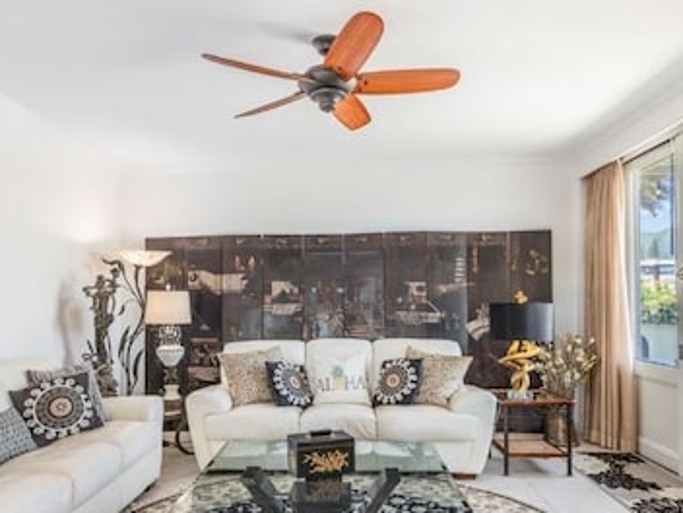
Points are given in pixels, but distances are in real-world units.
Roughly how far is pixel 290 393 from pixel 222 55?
7.86ft

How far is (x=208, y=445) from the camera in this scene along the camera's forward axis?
150 inches

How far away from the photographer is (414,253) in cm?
532

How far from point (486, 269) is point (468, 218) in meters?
0.55

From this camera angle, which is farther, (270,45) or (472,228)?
(472,228)

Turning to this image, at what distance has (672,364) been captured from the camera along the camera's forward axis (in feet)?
13.6

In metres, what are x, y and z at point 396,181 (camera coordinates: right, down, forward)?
(0.54, -0.72, 5.56)

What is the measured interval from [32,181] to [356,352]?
9.53 feet

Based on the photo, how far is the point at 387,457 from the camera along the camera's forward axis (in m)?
2.91

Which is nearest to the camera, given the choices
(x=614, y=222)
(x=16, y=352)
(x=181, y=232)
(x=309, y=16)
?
(x=309, y=16)

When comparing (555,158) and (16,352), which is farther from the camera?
(555,158)

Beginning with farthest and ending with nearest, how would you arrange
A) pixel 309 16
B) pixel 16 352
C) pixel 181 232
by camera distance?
pixel 181 232 → pixel 16 352 → pixel 309 16

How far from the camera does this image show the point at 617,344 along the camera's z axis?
15.0 feet

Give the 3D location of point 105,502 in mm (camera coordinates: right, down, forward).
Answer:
(-1321, 1378, 2838)

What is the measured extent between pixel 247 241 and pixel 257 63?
7.76 feet

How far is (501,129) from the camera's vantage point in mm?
4632

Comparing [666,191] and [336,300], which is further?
[336,300]

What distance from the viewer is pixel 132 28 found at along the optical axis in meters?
2.85

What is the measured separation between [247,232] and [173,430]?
2.11 m

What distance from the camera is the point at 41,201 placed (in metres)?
4.25

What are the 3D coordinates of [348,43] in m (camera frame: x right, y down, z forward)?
(0.02, -0.86, 2.32)

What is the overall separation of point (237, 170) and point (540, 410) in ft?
12.3

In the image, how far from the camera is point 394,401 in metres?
4.12
